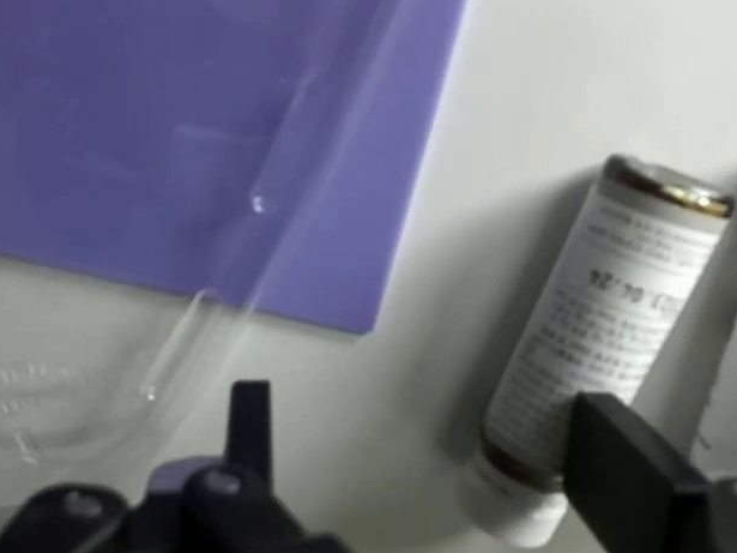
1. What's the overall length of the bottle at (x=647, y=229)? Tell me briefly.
About 7.8 cm.
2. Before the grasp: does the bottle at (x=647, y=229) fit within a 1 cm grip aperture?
nope
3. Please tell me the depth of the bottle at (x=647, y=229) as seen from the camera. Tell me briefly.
Maybe 15.6 cm.
